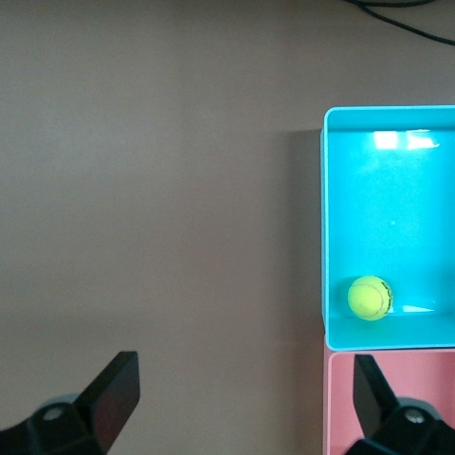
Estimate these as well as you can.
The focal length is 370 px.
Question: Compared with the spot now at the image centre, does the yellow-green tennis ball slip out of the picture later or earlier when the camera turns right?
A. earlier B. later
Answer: B

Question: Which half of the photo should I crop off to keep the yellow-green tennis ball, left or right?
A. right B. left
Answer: B

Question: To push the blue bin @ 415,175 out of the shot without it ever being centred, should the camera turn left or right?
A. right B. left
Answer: B

